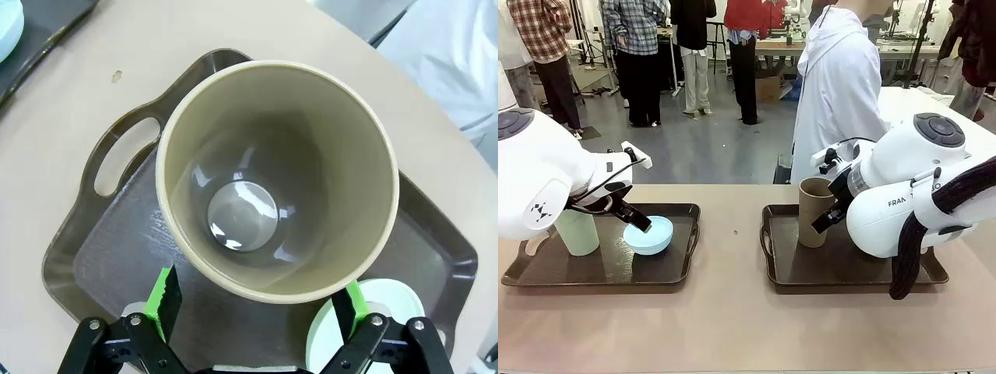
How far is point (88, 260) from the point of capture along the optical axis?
225mm

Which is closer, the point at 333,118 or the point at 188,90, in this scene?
the point at 333,118

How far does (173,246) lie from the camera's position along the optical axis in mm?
238

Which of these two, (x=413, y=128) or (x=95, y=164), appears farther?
(x=413, y=128)

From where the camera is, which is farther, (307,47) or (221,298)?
(307,47)

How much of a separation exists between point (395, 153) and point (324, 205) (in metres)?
0.200

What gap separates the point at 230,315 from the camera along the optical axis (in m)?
0.233

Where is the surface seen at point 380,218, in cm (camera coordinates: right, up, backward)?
(4.9, -1.0, -9.8)

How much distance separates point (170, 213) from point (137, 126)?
0.202 m

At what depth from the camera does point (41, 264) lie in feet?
0.650

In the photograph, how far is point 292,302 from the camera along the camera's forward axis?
3.31 inches

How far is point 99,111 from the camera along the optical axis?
0.829 feet

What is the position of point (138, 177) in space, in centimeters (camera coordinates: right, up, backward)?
(-10.2, 1.4, -24.3)

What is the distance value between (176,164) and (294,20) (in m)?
0.291

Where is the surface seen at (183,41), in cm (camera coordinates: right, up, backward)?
(-7.3, 16.7, -27.7)

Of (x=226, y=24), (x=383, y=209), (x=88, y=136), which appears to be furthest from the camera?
(x=226, y=24)

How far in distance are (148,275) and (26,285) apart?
0.465ft

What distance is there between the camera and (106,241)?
23.0cm

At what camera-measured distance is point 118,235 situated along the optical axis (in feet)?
0.763

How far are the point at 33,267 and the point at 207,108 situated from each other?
0.835 ft

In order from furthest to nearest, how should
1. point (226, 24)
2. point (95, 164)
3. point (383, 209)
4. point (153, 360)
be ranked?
1. point (226, 24)
2. point (95, 164)
3. point (383, 209)
4. point (153, 360)

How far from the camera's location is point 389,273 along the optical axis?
258 mm

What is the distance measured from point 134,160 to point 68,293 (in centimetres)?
13.8
